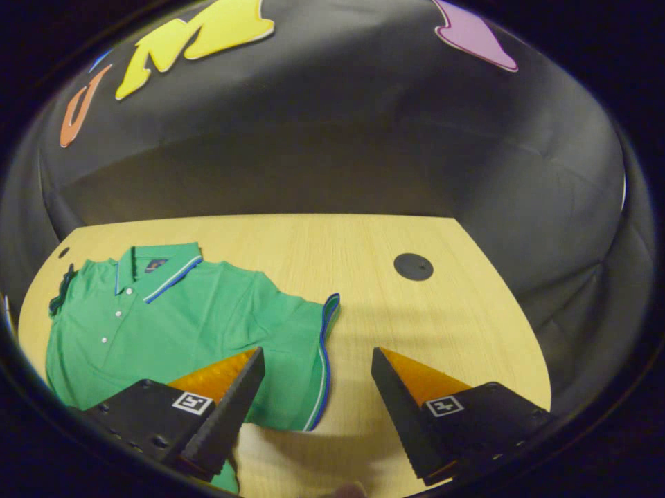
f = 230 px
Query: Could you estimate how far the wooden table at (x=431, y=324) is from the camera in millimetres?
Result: 206 mm
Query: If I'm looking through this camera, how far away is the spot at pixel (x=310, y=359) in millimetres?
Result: 177 mm
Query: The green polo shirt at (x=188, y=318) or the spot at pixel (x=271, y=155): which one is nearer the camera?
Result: the green polo shirt at (x=188, y=318)
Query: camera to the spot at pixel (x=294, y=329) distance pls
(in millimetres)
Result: 204 mm
